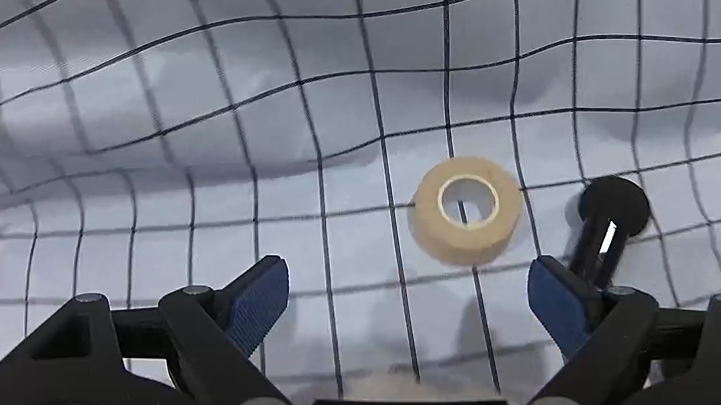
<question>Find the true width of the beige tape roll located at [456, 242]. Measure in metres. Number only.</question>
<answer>0.048</answer>
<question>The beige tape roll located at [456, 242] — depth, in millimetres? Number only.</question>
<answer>212</answer>
